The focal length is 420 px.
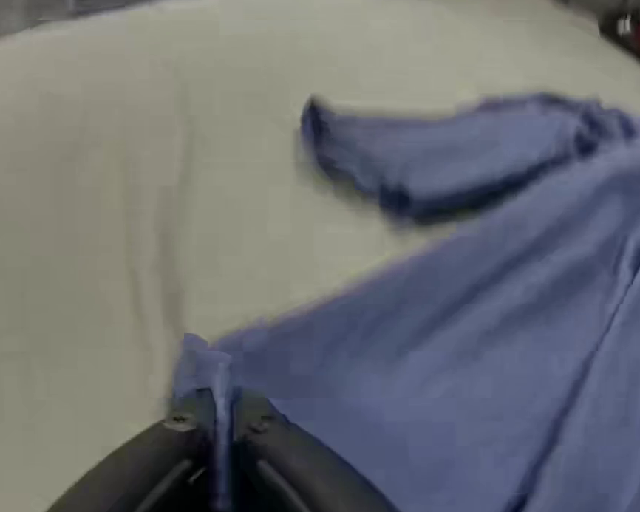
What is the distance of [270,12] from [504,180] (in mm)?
510

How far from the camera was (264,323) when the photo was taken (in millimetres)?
212

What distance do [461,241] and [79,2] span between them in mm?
3762

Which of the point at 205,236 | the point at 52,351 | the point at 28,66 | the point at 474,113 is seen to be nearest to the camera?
the point at 52,351

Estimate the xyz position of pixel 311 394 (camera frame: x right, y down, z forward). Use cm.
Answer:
(-0.2, 5.9, 17.5)

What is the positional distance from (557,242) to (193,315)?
0.224 m

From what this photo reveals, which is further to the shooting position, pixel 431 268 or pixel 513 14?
pixel 513 14

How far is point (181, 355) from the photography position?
195mm

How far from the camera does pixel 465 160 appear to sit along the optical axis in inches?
11.87

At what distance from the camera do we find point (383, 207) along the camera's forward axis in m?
0.282

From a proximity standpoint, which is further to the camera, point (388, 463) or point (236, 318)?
point (236, 318)

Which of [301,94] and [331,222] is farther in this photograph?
[301,94]

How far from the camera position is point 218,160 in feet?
1.012

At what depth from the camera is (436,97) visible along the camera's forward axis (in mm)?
403

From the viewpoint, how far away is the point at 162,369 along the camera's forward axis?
190mm

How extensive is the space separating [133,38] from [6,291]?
47.7 centimetres

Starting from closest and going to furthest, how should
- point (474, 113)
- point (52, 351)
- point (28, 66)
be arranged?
point (52, 351) → point (474, 113) → point (28, 66)

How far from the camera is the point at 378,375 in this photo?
185mm

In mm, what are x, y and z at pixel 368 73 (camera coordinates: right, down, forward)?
(60, -197, 434)

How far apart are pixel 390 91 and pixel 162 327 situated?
0.323 meters

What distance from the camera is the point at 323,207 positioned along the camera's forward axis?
10.96 inches

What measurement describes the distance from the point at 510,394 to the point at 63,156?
364 mm

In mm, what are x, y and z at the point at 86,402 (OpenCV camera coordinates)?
(-108, 74, 173)
